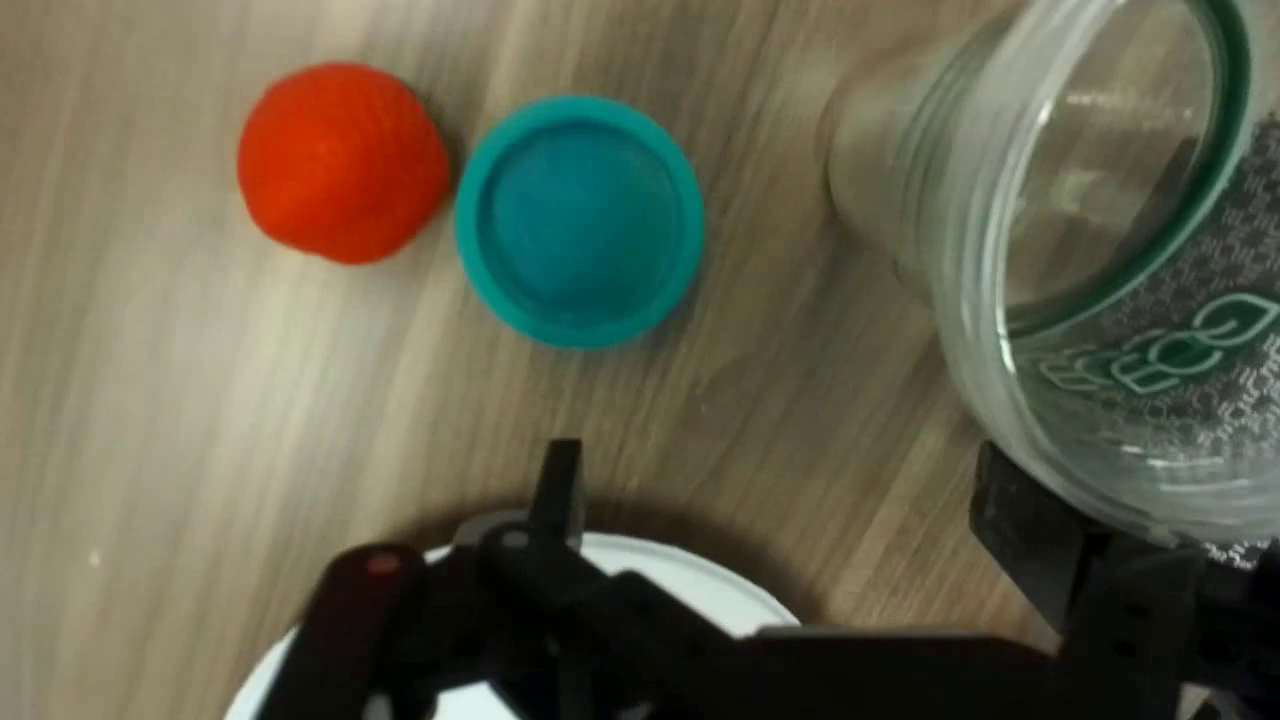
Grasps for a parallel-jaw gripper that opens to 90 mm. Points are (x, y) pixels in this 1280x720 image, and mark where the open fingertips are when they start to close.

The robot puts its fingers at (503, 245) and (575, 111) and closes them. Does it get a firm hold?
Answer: No

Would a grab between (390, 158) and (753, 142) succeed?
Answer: Yes

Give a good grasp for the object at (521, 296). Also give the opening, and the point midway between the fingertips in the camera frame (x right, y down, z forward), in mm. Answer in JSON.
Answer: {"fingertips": [[428, 222], [725, 195]], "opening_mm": 72, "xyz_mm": [-16, -38, 177]}

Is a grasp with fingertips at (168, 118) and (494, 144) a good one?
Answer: No

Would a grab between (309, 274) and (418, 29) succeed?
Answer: Yes

